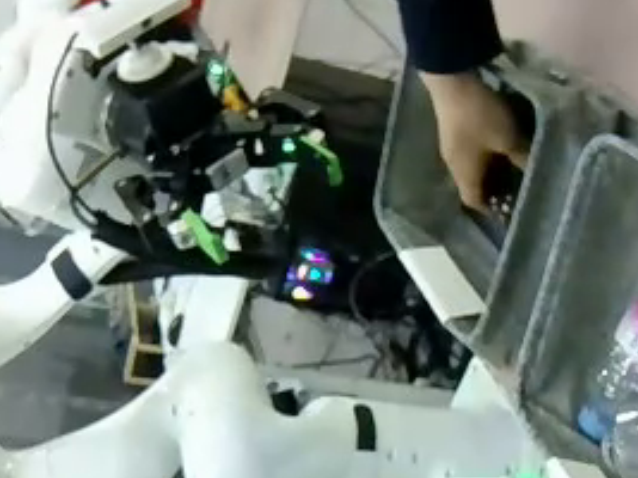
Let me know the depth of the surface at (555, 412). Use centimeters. About 62 centimeters.
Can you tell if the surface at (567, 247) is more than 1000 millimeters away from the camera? No.
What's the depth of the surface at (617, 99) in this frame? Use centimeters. About 69 centimeters.
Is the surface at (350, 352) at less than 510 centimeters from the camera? Yes.
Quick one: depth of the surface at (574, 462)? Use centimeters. About 57 centimeters.
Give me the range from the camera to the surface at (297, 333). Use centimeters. About 329 centimeters.
